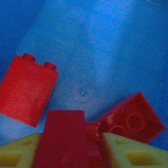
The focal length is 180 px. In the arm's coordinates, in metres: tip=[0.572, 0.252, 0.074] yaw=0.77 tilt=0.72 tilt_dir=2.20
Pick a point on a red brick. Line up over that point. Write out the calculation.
Red brick: pixel (60, 128)
Where the gripper would land: (72, 142)
Error right in the picture ≈ -0.007 m
Error up in the picture ≈ 0.007 m
Picture right, in the arm's axes = (cos(yaw), sin(yaw)) = (cos(0.77), sin(0.77)) = (0.718, 0.696)
Picture up, in the arm's axes = (-sin(yaw), cos(yaw)) = (-0.696, 0.718)
Move = error right × picture right + error up × picture up = -0.007 × (0.718, 0.696) + 0.007 × (-0.696, 0.718) = (-0.010, 0.000) m
Target = tip + move = (0.572, 0.252) + (-0.010, 0.000) = (0.562, 0.252) m
Distance to move = √((-0.010)² + 0.000²) = 0.010 m
Lined up already (within 0.02 m)? 0.010 < 0.02, so yes
